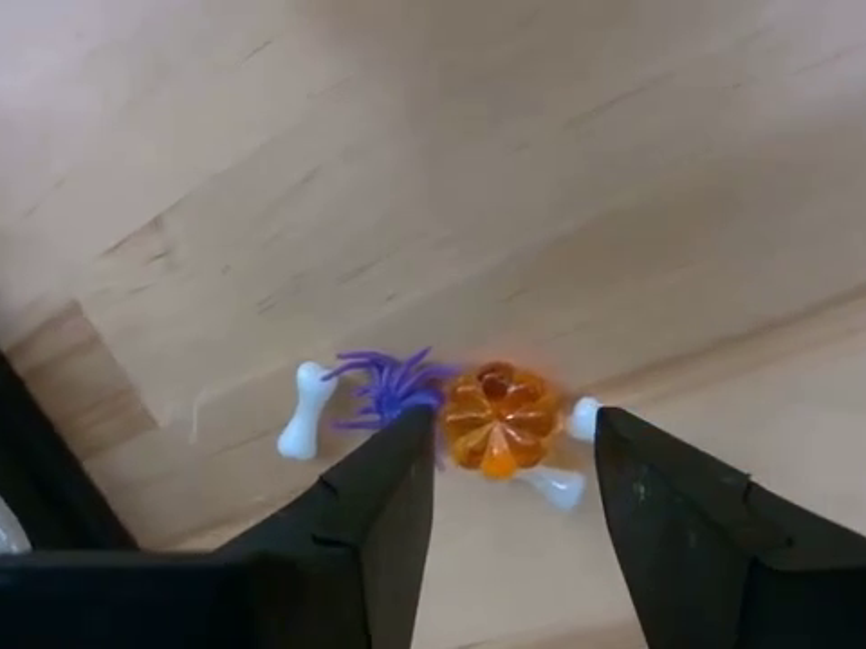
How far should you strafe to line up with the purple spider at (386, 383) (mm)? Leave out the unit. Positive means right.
-28
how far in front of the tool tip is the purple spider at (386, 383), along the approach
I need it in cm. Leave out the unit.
2.6
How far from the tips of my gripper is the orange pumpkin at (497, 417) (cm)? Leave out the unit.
0.9
